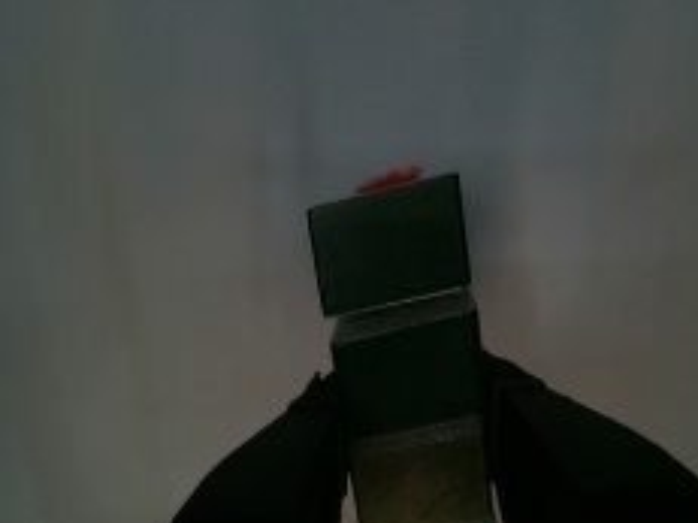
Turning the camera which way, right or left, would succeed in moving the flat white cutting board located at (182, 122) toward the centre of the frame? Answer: left
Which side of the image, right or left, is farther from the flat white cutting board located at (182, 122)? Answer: right
